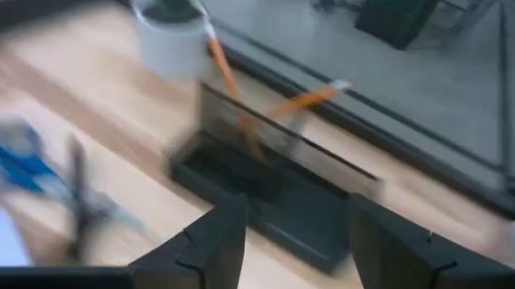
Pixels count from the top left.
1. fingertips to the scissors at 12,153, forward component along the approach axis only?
18.8 centimetres.
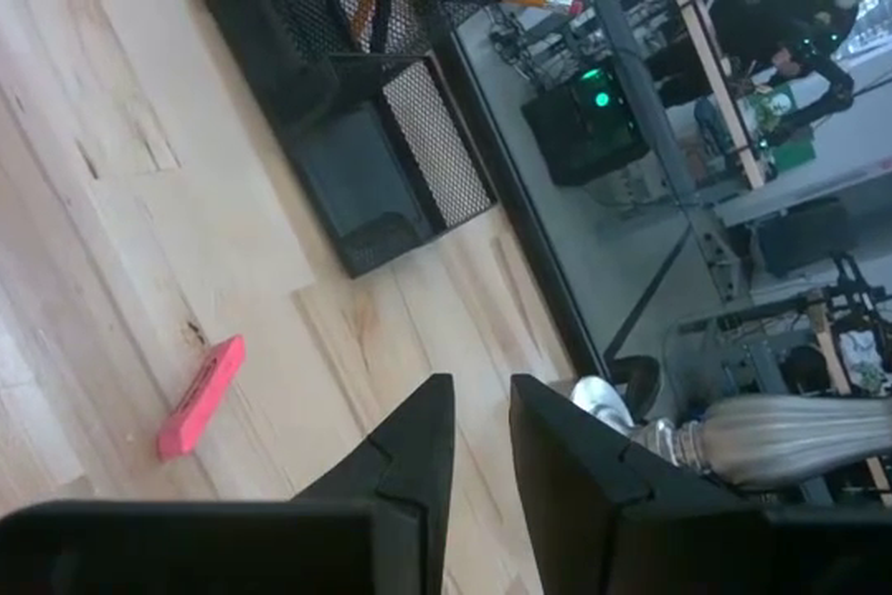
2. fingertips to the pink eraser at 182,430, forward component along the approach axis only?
6.2 centimetres.
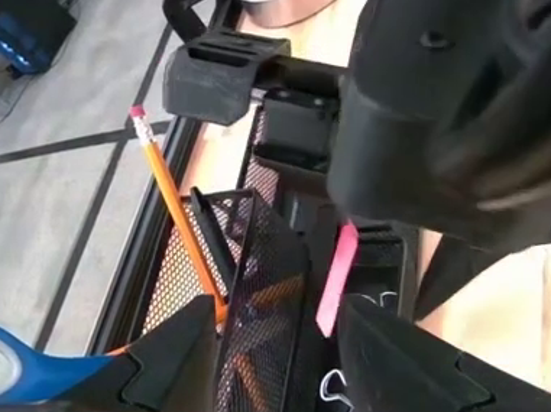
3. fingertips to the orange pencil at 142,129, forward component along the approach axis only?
13.4 centimetres.
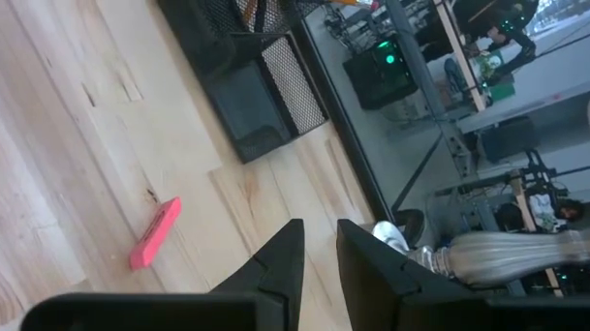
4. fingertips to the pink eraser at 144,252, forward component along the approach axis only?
6.2 centimetres.
